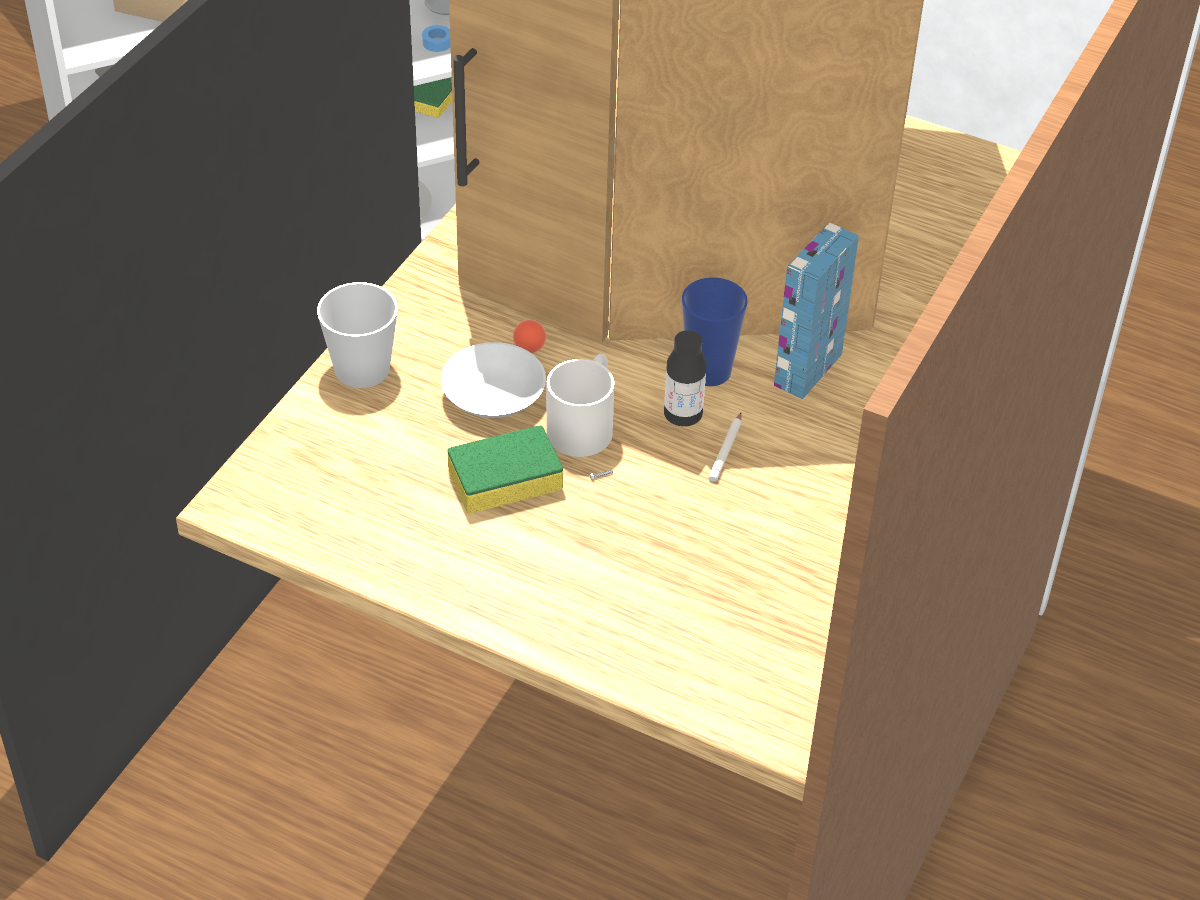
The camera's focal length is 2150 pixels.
depth from camera for the cup at (715, 322)
Report lengths in metres. Round it.

Approximately 2.3 metres.

Looking at this photo, is the bottle at (685, 380) or the surface at (22, 893) farther from where the picture was taken?

The surface at (22, 893).

I'm wondering how far the box at (815, 309) is from the cup at (715, 322). Report lengths in metres. Round it.

Approximately 0.1 metres.

Estimate the distance from the camera to the surface at (899, 137). Report lengths in metres. Round it.

Approximately 2.3 metres.

Depth of the box at (815, 309) from the viewer? Report lengths in metres. Round it.

Approximately 2.3 metres.

What margin of depth does the surface at (442, 0) have over the surface at (3, 416)? Report lengths in metres. Round it.

Approximately 1.3 metres.

